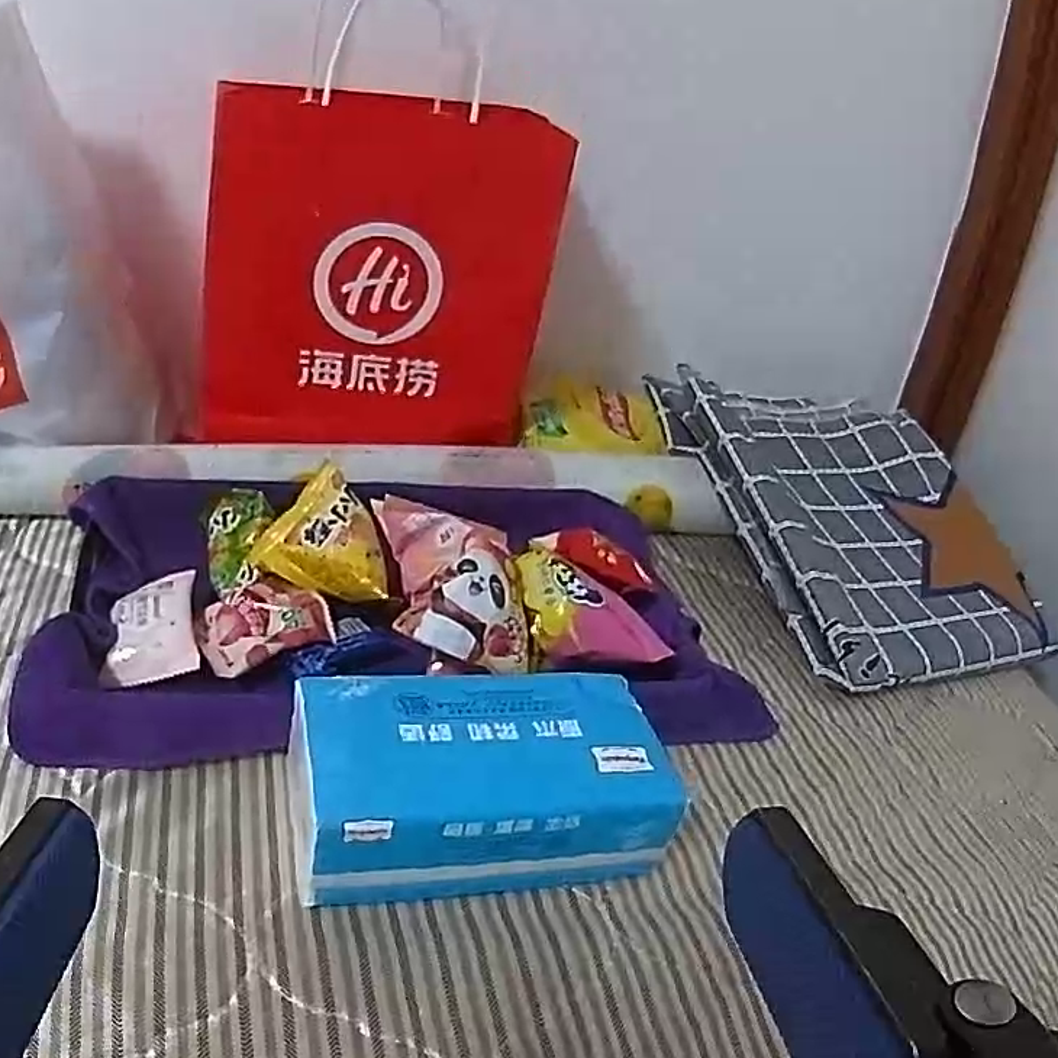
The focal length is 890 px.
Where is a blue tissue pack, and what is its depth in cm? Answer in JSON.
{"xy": [481, 777], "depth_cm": 34.1}
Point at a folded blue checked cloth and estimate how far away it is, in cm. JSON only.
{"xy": [844, 531], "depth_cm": 61.3}
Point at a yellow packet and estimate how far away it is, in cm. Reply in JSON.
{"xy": [597, 422], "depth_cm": 70.1}
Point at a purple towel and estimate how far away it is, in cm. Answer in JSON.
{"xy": [105, 719], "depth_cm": 38.0}
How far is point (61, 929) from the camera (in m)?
0.093
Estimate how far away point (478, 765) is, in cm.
34.6
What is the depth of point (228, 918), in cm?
33.5
